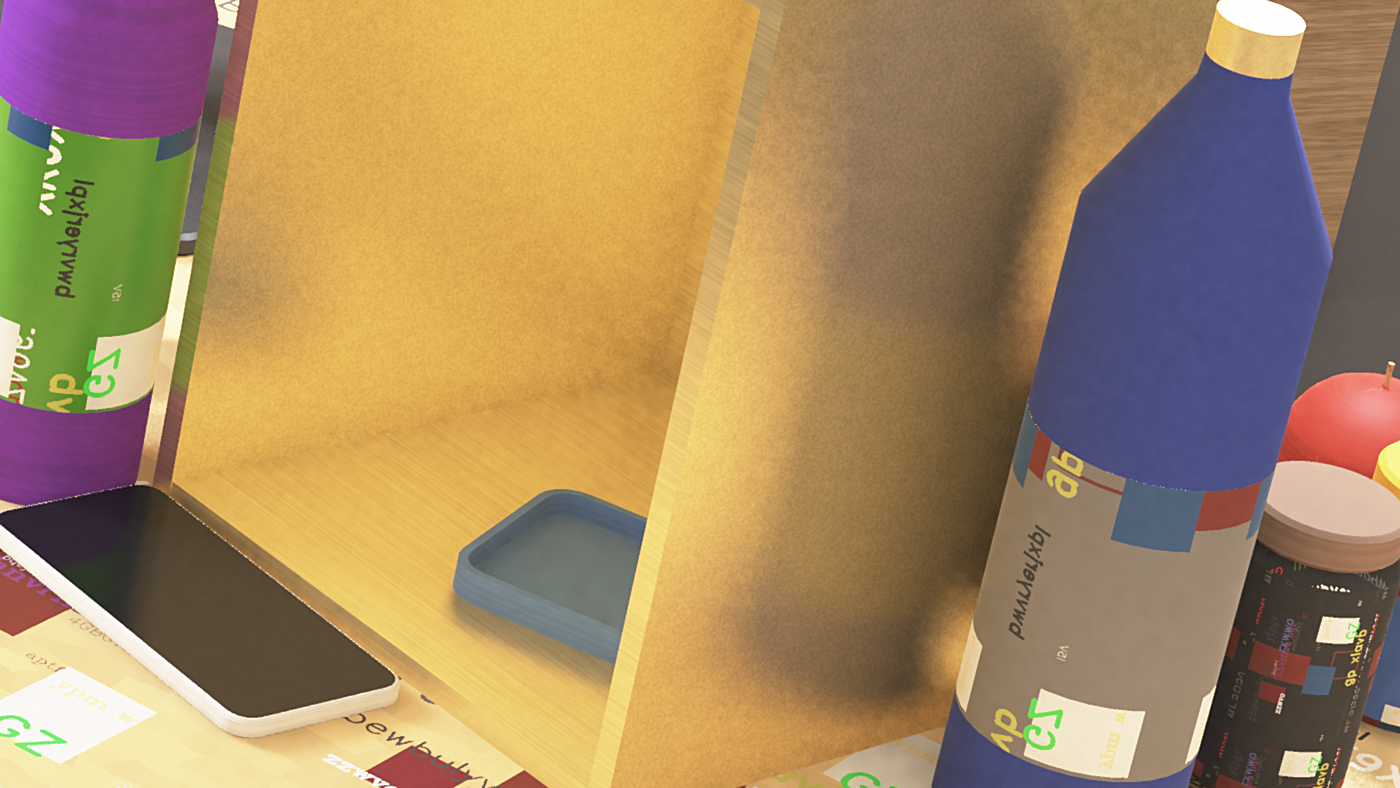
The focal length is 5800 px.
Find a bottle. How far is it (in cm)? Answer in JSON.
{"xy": [1149, 436], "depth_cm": 194.6}
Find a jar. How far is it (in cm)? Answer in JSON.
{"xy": [1304, 633], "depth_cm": 205.4}
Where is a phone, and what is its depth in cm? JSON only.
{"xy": [196, 611], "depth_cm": 204.9}
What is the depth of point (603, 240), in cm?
223.5
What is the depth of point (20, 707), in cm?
198.1
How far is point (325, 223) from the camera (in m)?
2.122
